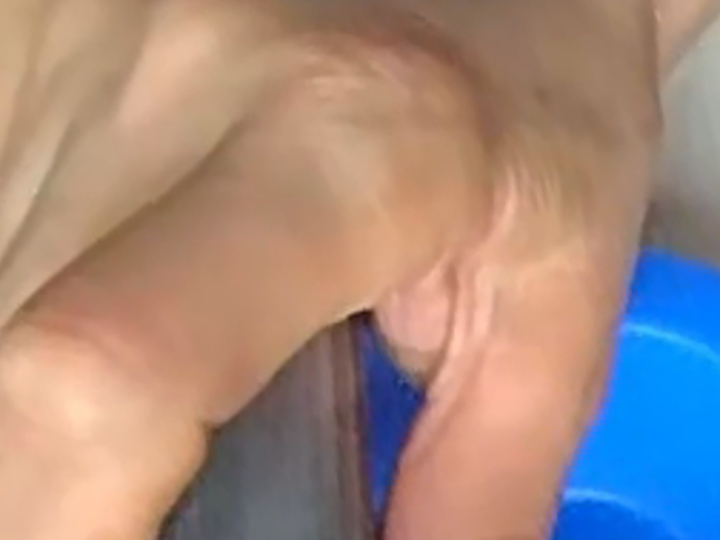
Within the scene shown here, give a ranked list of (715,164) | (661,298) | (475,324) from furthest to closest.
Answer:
(715,164) > (661,298) > (475,324)

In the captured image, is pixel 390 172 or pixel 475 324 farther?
pixel 475 324

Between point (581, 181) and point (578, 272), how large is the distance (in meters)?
0.011

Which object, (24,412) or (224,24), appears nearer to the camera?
(24,412)

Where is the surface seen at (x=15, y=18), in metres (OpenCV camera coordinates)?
(-0.040, -0.029, 0.195)

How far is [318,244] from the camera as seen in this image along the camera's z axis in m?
0.159

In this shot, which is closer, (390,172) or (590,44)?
(390,172)

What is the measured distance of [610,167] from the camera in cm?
20.1

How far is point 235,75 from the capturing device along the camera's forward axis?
17.0 cm

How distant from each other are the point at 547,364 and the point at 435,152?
3.8 centimetres

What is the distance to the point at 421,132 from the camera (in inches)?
6.61

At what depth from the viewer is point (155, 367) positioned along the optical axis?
0.480 feet

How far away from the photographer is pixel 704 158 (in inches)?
11.21

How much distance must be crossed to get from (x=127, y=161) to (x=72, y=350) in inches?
1.35

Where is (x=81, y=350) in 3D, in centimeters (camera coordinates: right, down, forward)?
(-2.4, 0.7, 14.5)

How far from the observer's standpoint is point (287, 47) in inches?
6.67

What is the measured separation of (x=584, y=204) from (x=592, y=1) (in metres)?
0.031

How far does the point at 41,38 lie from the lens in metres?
0.190

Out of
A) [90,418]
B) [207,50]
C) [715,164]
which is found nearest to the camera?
[90,418]

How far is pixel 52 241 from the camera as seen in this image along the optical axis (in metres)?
0.175

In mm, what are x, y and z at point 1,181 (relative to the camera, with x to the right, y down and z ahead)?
(-41, -10, 191)

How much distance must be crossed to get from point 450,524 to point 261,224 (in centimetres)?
5.2

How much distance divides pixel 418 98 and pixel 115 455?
49 millimetres
